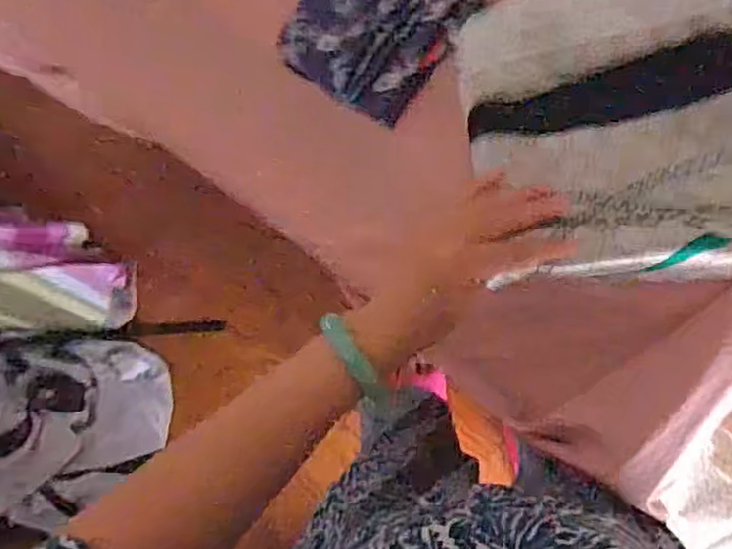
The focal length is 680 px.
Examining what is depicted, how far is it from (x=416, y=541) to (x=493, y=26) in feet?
1.310

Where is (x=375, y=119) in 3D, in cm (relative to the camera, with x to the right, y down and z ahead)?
(1.1, -13.5, 59.2)

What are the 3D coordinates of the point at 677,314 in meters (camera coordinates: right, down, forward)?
(0.237, 0.029, 0.487)

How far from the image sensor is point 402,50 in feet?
1.914

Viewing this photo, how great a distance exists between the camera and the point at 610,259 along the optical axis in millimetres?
454

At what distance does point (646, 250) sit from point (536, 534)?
0.206 metres

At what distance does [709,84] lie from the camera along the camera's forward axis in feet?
1.554

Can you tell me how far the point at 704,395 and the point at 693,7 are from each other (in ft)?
0.964

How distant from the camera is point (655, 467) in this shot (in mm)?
492

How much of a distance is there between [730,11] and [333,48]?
326 mm

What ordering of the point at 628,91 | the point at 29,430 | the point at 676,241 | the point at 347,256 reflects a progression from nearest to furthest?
the point at 29,430, the point at 676,241, the point at 628,91, the point at 347,256

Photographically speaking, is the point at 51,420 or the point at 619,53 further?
the point at 619,53

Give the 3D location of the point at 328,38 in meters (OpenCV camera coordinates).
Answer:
(-0.028, -0.208, 0.606)

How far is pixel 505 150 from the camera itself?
1.705 feet

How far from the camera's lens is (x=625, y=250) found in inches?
17.87

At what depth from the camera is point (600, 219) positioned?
0.466 m

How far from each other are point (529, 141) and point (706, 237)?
0.155 m

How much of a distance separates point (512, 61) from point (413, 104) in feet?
0.300

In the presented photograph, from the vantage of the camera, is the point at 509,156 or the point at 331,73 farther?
the point at 331,73

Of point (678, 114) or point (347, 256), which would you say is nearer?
point (678, 114)

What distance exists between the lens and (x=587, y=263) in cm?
45.4

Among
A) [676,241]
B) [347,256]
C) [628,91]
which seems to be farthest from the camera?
[347,256]

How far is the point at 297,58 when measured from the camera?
0.616 m
